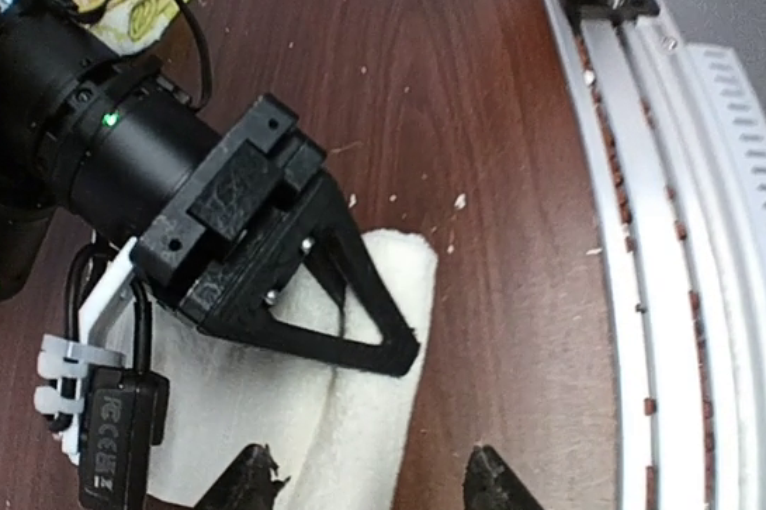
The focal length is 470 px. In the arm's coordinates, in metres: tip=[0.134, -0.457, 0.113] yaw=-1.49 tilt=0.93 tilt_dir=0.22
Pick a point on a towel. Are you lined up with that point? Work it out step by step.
Towel: pixel (332, 425)
Where the gripper would land if lowered vertically: (410, 463)
Gap right in the image ≈ -0.029 m
Gap up in the image ≈ 0.016 m
Image right, in the arm's axes = (cos(yaw), sin(yaw)) = (cos(-1.49), sin(-1.49)) = (0.081, -0.997)
Image up, in the arm's axes = (-sin(yaw), cos(yaw)) = (0.997, 0.081)
Move = gap right × image right + gap up × image up = -0.029 × (0.081, -0.997) + 0.016 × (0.997, 0.081) = (0.014, 0.030) m
New position = tip + move = (0.134, -0.457) + (0.014, 0.030) = (0.148, -0.427) m
Length of the move = √(0.014² + 0.030²) = 0.033 m
Lined up (within 0.02 m)? 0.033 ≥ 0.02, so no
